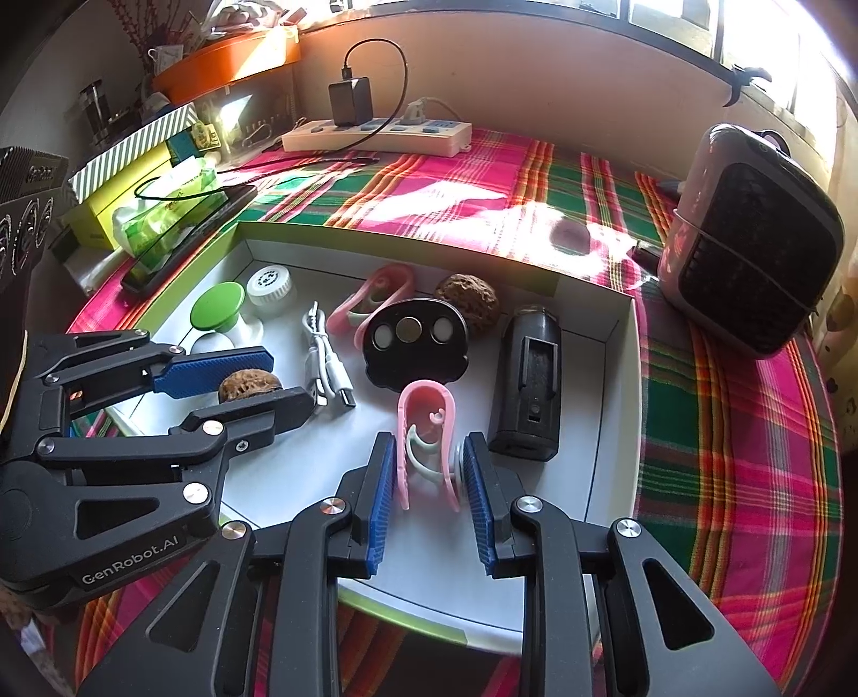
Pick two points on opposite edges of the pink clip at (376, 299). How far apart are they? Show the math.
True size ~ 4.7 cm
Endpoints: (345, 333), (409, 266)
Apparent size = sqrt((409 - 345)**2 + (333 - 266)**2) = 93 px
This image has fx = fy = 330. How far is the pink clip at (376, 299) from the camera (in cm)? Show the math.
Distance = focal length * true size / apparent size = 330 * 4.7 / 93 = 16.7 cm
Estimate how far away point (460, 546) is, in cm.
10.8
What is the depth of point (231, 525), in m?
0.06
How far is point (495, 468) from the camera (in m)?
0.10
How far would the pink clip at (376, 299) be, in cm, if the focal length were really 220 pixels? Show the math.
Distance = focal length * true size / apparent size = 220 * 4.7 / 93 = 11.1 cm
